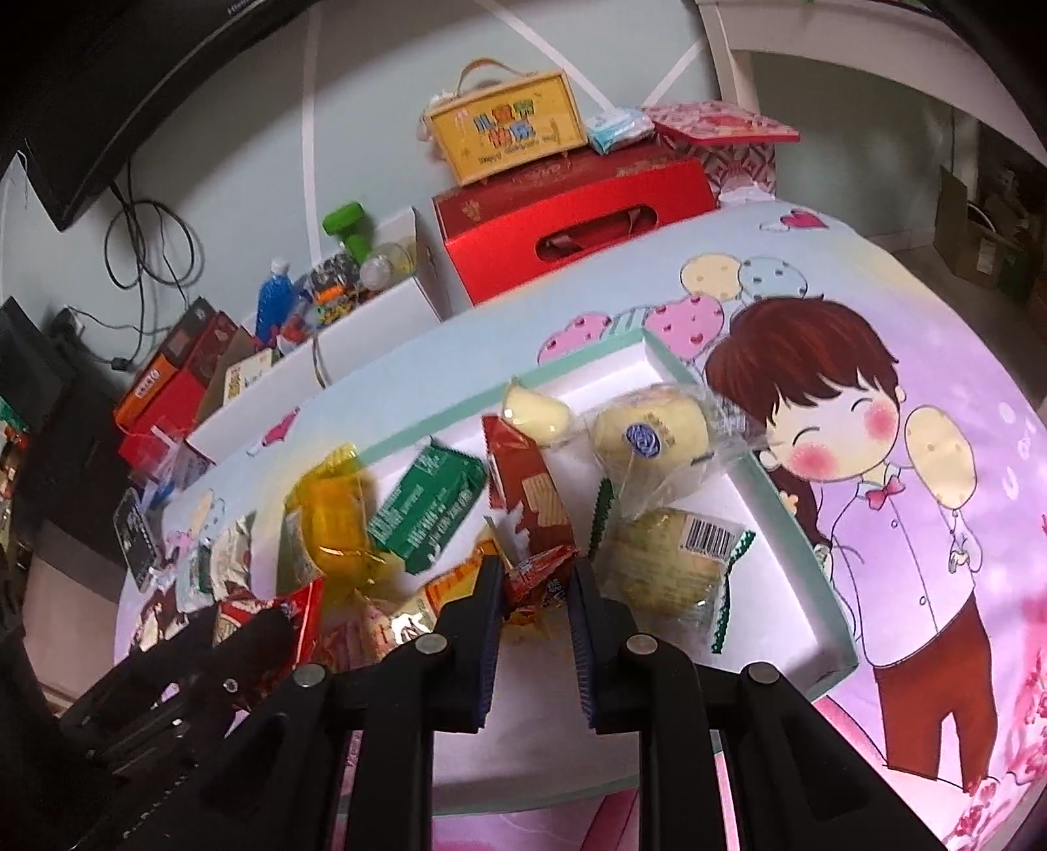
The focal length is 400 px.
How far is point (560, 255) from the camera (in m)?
0.41
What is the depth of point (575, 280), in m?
0.35
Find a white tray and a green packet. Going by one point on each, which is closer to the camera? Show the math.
White tray: pixel (536, 755), depth ≈ 15.7 cm
Green packet: pixel (442, 486), depth ≈ 23.2 cm
Comparison: 15.7 < 23.2
Answer: white tray
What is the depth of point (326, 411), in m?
0.37
